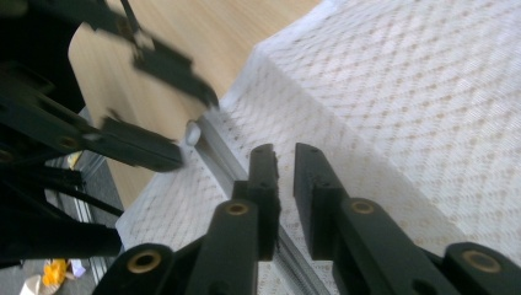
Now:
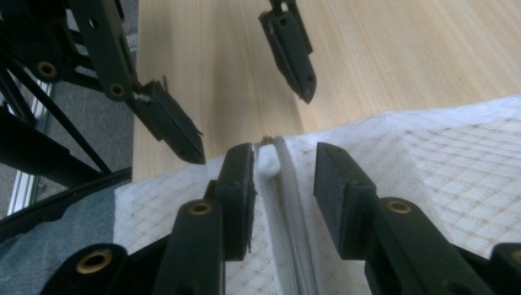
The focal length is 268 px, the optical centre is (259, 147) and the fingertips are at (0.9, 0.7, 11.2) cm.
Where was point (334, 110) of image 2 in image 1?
[227, 64]
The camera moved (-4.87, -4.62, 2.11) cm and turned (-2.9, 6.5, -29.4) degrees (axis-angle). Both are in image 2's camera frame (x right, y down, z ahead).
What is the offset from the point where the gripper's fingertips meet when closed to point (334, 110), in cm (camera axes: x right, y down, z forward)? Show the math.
In image 1: (227, 64)
Lens distortion: small
With the camera's turn undone = (227, 64) rotated by (2.9, -6.5, 29.4) degrees = (246, 36)
Shift in x = 246 - 334 = -88 px
Pixels from centre = 246 - 259 = -13 px
Depth = (focal length × move right - pixels from centre × move ahead) / shift = (268 × (-4.87) - (-13) × 2.11) / (-88) = (-1305.16 - (-27.43)) / (-88) = -1277.73 / (-88) = 14.5 cm
Right of the camera = (x - centre x) × depth / focal length = (334 - 259) × 14.5 / 268 = 4.1 cm
Down from the camera = (y - centre y) × depth / focal length = (110 - 147) × 14.5 / 268 = -2.0 cm
From the fingertips = (right, down, depth) - fingertips = (4.1, -2.0, 14.5) - (0.9, 0.7, 11.2) = (3.2, -2.7, 3.3) cm
Would the fingertips close on that exact spot? no
